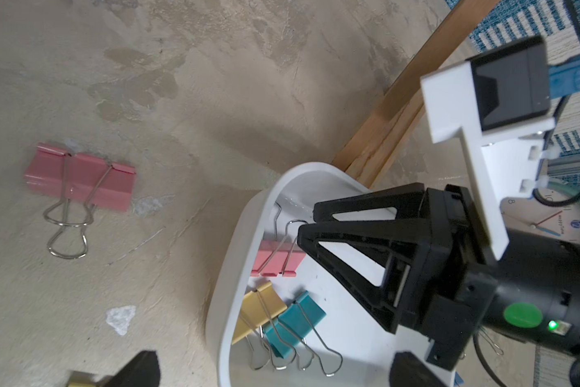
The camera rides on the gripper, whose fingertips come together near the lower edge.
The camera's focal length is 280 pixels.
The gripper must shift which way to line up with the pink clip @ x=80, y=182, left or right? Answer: Left
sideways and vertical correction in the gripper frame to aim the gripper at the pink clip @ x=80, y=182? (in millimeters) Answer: Left: 112 mm / up: 30 mm
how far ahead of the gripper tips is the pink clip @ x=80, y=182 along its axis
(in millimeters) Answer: Approximately 84 mm
